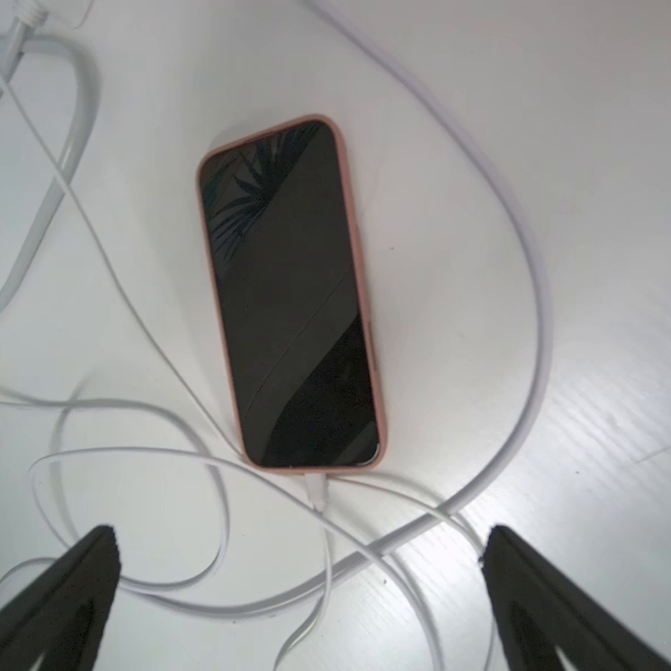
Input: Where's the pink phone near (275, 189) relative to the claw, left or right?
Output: I'm going with left.
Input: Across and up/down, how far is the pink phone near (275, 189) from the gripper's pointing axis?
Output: It's 1.3 cm left and 6.4 cm up in the gripper's frame.
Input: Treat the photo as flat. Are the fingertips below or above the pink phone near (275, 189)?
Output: In the photo, the fingertips are below the pink phone near (275, 189).
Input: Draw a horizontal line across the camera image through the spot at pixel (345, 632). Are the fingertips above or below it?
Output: The fingertips appear above the spot at pixel (345, 632) in the camera image.
